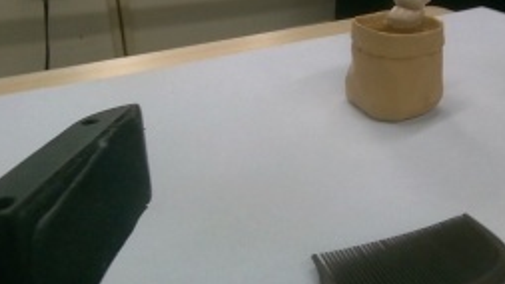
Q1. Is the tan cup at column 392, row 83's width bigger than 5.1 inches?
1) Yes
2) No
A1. 2

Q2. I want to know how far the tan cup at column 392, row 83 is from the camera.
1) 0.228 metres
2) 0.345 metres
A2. 2

